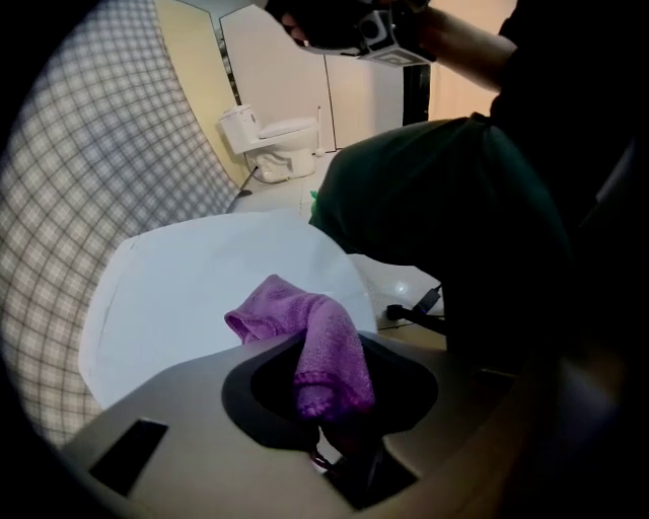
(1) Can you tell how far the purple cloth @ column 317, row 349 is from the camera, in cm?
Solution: ~7.9 cm
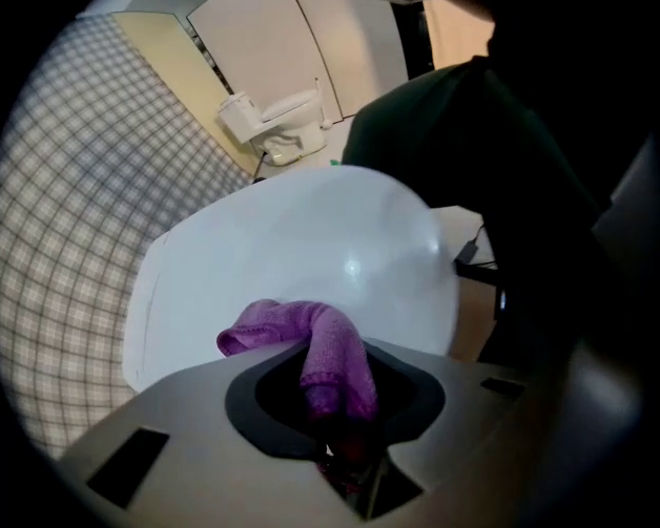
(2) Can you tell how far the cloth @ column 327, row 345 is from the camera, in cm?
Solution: ~8.8 cm
